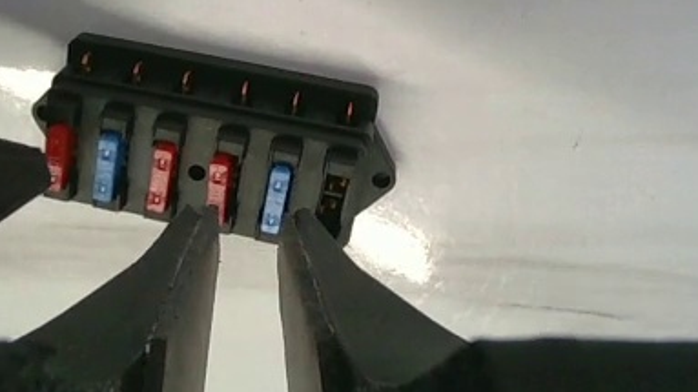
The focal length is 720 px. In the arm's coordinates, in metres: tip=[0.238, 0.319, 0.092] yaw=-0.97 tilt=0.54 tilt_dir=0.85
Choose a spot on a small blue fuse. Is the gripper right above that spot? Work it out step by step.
Small blue fuse: pixel (281, 172)
Spot straight below the gripper: (268, 135)
Gap right in the image: about 0.005 m
Gap up in the image: about -0.008 m
Image right, in the arm's axes = (cos(yaw), sin(yaw)) = (cos(-0.97), sin(-0.97)) = (0.565, -0.825)
Image up, in the arm's axes = (-sin(yaw), cos(yaw)) = (0.825, 0.565)
Move = gap right * image right + gap up * image up = 0.005 * (0.565, -0.825) + (-0.008) * (0.825, 0.565) = (-0.004, -0.009) m
Goal = tip + move = (0.238, 0.319) + (-0.004, -0.009) = (0.234, 0.310) m
Distance to move = sqrt((-0.004)^2 + (-0.009)^2) = 0.010 m
Lined up (within 0.02 m)? 0.010 < 0.02, so yes
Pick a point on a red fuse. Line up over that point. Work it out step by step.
Red fuse: pixel (164, 168)
Spot straight below the gripper: (268, 135)
Gap right in the image: about -0.027 m
Gap up in the image: about -0.007 m
Image right, in the arm's axes = (cos(yaw), sin(yaw)) = (cos(-0.97), sin(-0.97)) = (0.565, -0.825)
Image up, in the arm's axes = (-sin(yaw), cos(yaw)) = (0.825, 0.565)
Move = gap right * image right + gap up * image up = -0.027 * (0.565, -0.825) + (-0.007) * (0.825, 0.565) = (-0.021, 0.018) m
Goal = tip + move = (0.238, 0.319) + (-0.021, 0.018) = (0.217, 0.337) m
Distance to move = sqrt((-0.021)^2 + 0.018^2) = 0.028 m
Lined up to begin with (within 0.02 m)? 0.028 >= 0.02, so no
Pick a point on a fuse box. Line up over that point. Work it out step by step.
Fuse box: pixel (155, 130)
Spot straight below the gripper: (268, 135)
Gap right in the image: about -0.030 m
Gap up in the image: about 0.002 m
Image right, in the arm's axes = (cos(yaw), sin(yaw)) = (cos(-0.97), sin(-0.97)) = (0.565, -0.825)
Image up, in the arm's axes = (-sin(yaw), cos(yaw)) = (0.825, 0.565)
Move = gap right * image right + gap up * image up = -0.030 * (0.565, -0.825) + 0.002 * (0.825, 0.565) = (-0.015, 0.026) m
Goal = tip + move = (0.238, 0.319) + (-0.015, 0.026) = (0.223, 0.345) m
Distance to move = sqrt((-0.015)^2 + 0.026^2) = 0.030 m
Lined up to begin with (within 0.02 m)? 0.030 >= 0.02, so no
